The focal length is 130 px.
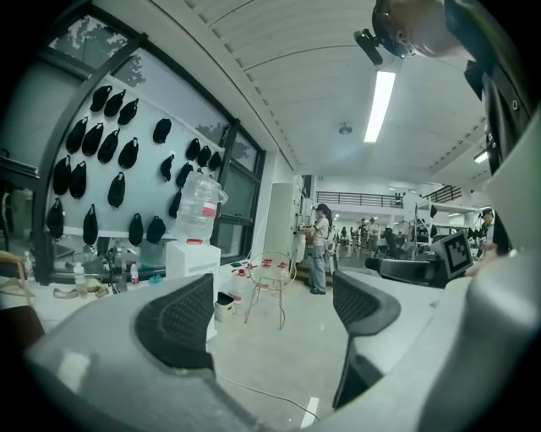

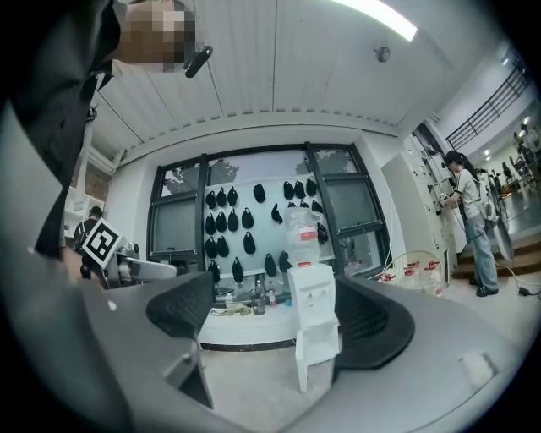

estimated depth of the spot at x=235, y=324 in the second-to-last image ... 3.4 feet
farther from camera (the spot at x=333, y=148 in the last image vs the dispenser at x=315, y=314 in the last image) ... the spot at x=333, y=148 in the last image
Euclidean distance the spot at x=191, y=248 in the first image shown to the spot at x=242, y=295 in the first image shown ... 2.8 feet
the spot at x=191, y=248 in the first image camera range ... 2.4 feet
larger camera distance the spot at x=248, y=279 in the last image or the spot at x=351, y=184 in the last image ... the spot at x=351, y=184 in the last image
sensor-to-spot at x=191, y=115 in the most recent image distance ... 4.6 feet
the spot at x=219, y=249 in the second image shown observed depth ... 4.9 feet
